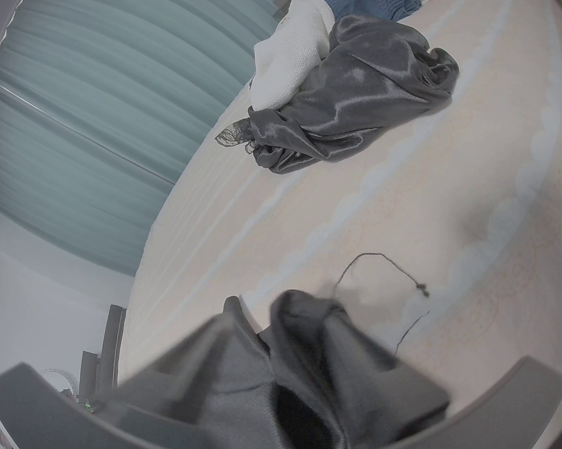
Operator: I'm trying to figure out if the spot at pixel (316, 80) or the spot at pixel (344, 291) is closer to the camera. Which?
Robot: the spot at pixel (344, 291)
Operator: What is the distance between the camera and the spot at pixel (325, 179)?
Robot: 15 centimeters
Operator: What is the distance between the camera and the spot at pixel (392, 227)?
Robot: 10 centimeters
